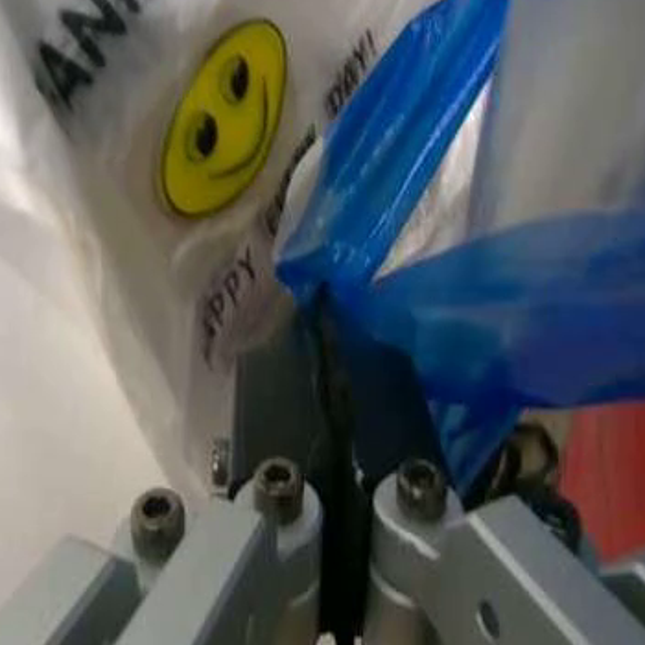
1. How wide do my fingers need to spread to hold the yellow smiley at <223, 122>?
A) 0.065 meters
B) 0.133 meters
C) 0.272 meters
A)
